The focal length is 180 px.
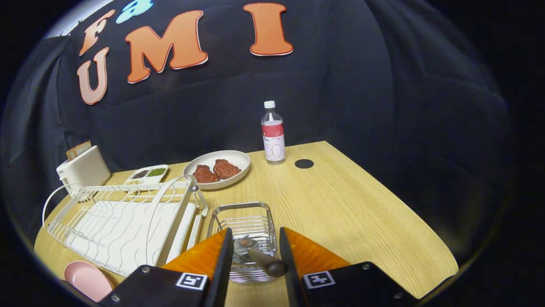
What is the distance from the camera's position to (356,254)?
178 mm

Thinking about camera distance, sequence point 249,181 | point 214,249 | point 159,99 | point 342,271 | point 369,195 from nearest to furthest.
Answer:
1. point 342,271
2. point 214,249
3. point 369,195
4. point 249,181
5. point 159,99

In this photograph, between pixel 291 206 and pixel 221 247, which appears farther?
pixel 291 206

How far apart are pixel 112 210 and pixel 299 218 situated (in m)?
0.437

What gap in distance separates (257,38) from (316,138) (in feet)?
1.562

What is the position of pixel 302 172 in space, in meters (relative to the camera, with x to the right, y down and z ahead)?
(0.072, 0.053, 0.420)

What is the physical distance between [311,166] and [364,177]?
0.460 feet

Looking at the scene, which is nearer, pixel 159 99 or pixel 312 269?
pixel 312 269

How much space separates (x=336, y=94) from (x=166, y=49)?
646 millimetres

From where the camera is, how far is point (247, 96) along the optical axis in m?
0.566

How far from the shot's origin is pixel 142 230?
23.6 centimetres

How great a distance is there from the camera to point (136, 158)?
591 mm

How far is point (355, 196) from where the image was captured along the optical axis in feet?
0.990

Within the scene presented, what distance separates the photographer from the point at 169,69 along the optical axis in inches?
18.72

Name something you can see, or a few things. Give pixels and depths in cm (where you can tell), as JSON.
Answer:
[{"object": "pink plate", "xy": [89, 279]}, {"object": "spoon", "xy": [257, 256]}, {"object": "wire basket", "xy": [244, 224]}, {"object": "white dish rack", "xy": [125, 221], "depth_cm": 25.0}, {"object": "wooden table", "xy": [363, 216], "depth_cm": 24.8}]

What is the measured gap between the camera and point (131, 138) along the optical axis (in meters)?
0.555

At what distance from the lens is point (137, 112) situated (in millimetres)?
518

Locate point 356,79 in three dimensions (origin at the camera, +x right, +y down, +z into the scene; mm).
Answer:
(331, -322, 571)
